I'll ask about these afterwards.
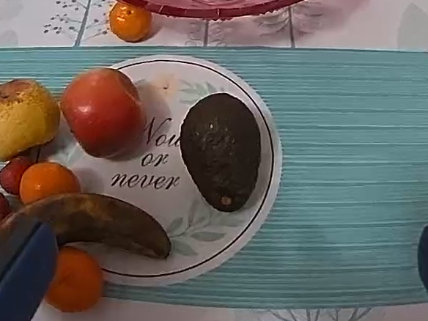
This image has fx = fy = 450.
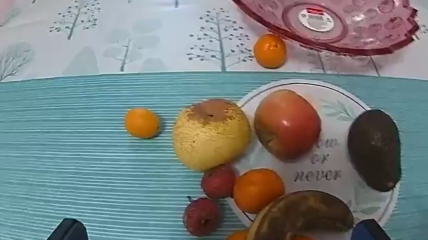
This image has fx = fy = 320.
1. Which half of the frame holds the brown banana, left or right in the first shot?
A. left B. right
A. left
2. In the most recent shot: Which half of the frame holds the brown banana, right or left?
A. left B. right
B. right
